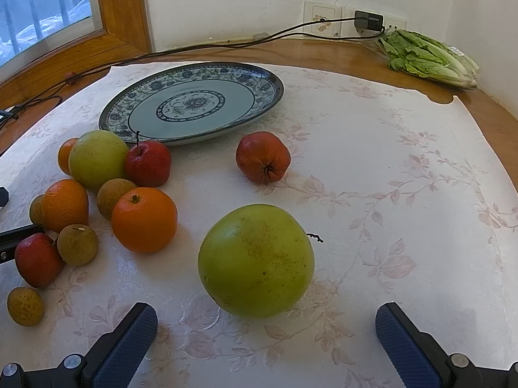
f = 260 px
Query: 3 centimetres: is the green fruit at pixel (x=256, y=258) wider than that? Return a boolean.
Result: true
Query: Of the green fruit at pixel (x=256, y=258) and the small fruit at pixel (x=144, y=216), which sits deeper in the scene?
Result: the small fruit
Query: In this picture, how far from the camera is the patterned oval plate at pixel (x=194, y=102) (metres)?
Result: 0.227 metres
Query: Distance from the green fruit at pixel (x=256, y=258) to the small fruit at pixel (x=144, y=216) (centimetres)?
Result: 6.2 centimetres
